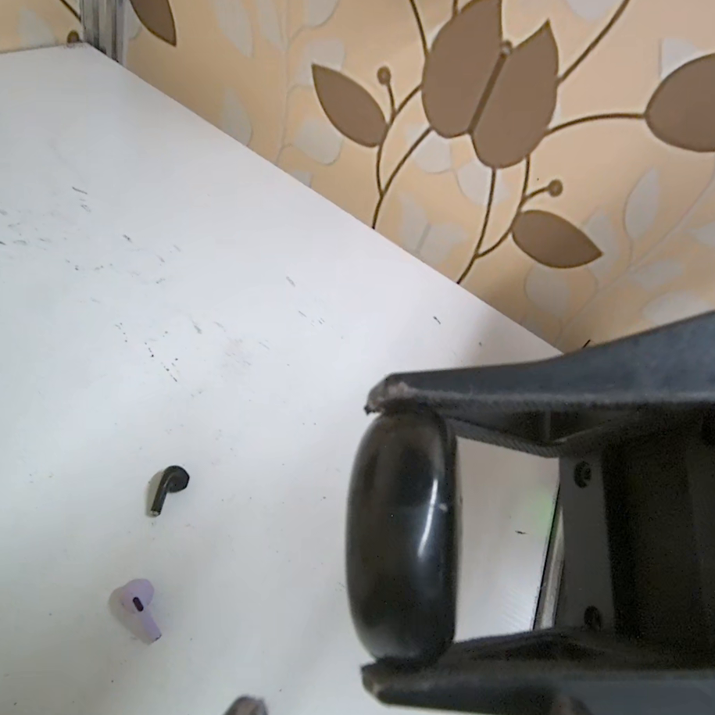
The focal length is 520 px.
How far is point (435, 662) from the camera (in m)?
0.103
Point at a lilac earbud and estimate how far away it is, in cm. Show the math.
Pixel: (137, 592)
Opposite edges: (132, 581), (151, 641)
Size in pixels = sqrt((151 - 132)**2 + (641 - 581)**2) = 63 px
Physical size ~ 3.2 cm
Distance = focal length * physical size / size in pixels = 520 * 3.2 / 63 = 26.4 cm
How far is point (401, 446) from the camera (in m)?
0.098
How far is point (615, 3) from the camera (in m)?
0.501
